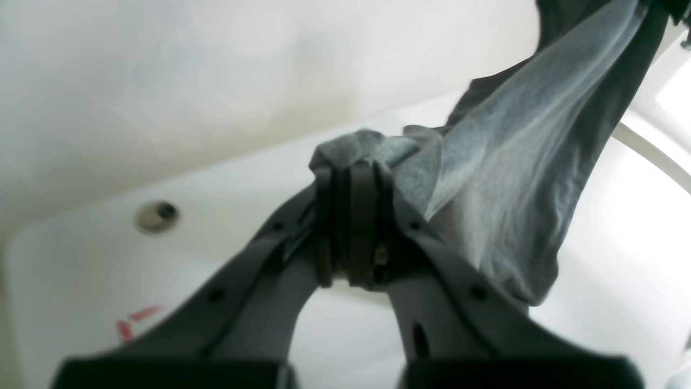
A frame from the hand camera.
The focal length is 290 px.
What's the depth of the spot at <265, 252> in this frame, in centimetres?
7.6 centimetres.

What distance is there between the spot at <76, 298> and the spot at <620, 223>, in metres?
0.929 metres.

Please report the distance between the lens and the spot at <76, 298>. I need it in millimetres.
419 millimetres.

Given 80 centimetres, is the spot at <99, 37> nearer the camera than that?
Yes.

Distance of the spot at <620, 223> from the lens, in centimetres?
55.5 centimetres.

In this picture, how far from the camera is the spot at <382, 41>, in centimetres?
57.1 centimetres.

